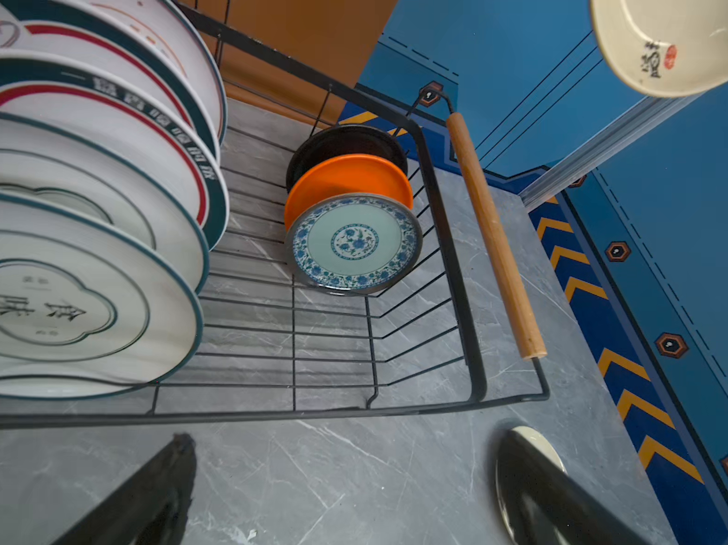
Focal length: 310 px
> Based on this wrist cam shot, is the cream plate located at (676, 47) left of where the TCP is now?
No.
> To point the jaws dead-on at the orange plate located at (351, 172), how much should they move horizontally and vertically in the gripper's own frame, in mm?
Right by 8 millimeters, up by 30 millimeters.
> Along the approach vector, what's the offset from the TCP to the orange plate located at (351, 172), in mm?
Approximately 273 millimeters.
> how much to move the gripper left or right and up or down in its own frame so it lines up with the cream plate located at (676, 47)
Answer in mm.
Right by 193 millimeters, up by 116 millimeters.
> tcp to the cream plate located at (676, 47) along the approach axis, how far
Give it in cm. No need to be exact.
Approximately 15 centimeters.
